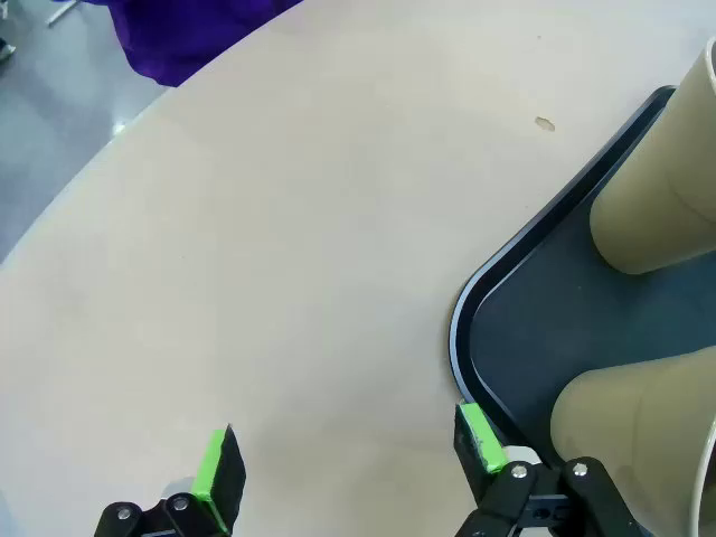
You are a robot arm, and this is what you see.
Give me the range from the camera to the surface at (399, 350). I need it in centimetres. 23.7 centimetres
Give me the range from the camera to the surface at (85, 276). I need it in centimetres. 26.6 centimetres
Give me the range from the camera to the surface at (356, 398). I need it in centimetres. 23.3 centimetres
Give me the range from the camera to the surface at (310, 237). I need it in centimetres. 25.5 centimetres
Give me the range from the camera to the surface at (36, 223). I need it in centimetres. 28.4 centimetres
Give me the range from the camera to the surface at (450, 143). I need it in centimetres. 25.9 centimetres
